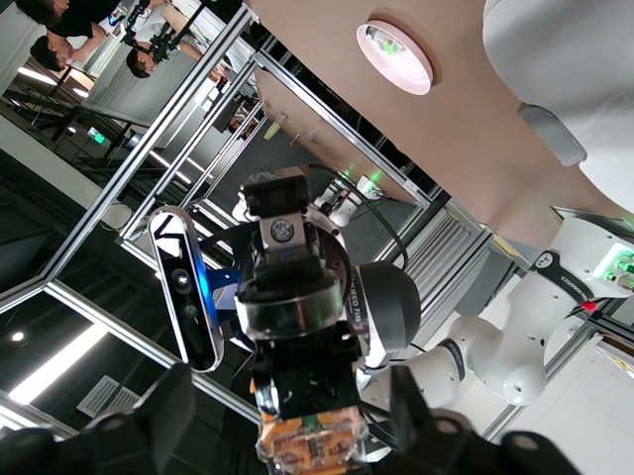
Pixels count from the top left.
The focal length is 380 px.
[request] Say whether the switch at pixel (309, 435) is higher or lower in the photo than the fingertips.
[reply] Lower
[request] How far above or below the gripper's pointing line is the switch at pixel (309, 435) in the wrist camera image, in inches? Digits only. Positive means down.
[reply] +2.8
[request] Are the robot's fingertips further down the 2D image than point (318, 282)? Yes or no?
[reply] Yes
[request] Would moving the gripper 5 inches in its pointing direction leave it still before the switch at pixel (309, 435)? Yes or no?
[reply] No
